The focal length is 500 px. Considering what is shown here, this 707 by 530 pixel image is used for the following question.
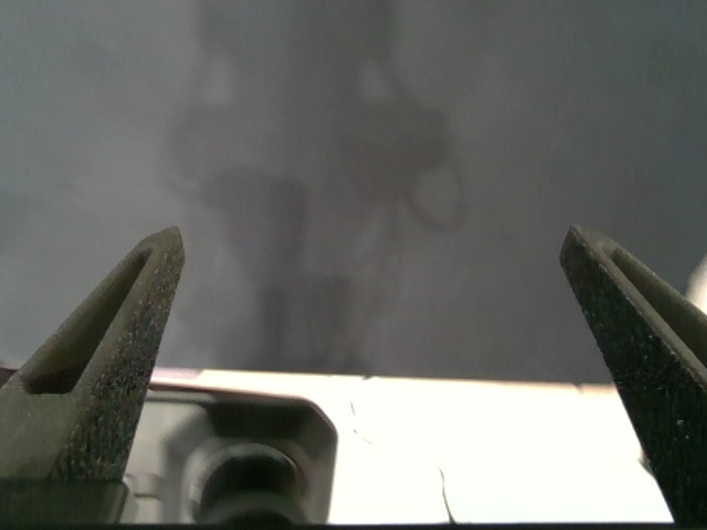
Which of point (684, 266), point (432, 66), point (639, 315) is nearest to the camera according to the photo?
point (639, 315)

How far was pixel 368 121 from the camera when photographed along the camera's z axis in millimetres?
242

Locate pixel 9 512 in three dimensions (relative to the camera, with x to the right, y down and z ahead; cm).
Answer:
(-4.1, 2.9, 5.6)

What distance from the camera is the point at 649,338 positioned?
9.2cm

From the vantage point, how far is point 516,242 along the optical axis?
299 millimetres

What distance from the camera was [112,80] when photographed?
212 mm

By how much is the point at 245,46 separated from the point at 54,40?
3.11 inches

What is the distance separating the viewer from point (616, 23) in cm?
23.6

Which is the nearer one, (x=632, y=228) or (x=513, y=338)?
(x=632, y=228)

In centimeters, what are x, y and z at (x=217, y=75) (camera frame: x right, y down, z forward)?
(-6.1, -8.5, 21.8)

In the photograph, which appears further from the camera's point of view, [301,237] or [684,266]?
[684,266]

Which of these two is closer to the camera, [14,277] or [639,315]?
[639,315]

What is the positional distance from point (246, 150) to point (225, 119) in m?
0.018

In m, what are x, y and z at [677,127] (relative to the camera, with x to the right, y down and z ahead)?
(0.172, -0.073, 0.272)

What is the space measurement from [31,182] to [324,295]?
0.540ft

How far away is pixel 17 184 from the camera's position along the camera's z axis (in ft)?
0.756

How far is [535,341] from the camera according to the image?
1.147 ft

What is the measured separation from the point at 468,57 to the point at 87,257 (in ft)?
0.715

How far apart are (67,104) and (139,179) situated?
45 mm

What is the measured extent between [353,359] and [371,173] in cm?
13.4

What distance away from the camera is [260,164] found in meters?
0.245

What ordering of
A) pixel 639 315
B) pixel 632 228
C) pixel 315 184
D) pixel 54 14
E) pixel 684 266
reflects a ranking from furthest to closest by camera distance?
pixel 684 266
pixel 632 228
pixel 315 184
pixel 54 14
pixel 639 315

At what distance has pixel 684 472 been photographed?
8.3 centimetres
